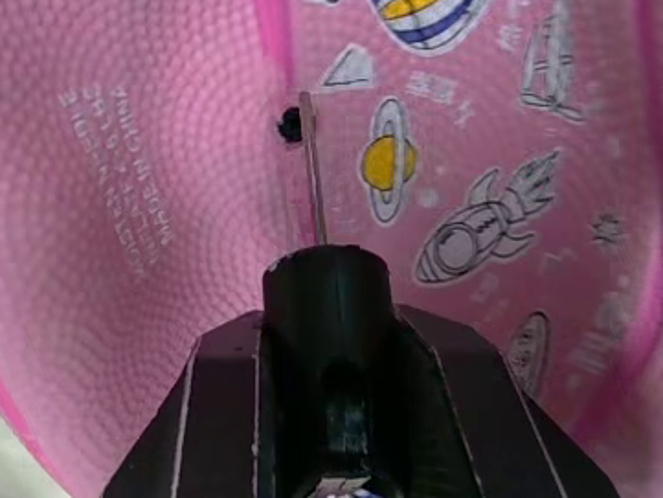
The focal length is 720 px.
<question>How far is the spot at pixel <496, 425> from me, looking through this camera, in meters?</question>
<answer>0.07 m</answer>
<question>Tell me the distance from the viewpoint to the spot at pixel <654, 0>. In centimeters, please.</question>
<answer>7 cm</answer>
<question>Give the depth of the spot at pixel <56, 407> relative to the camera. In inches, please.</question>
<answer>4 in</answer>
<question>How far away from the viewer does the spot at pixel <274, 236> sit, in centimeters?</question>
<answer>12 cm</answer>
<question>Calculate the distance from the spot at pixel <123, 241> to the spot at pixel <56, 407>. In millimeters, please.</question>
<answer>25 mm</answer>
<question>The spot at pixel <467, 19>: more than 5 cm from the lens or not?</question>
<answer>Yes</answer>
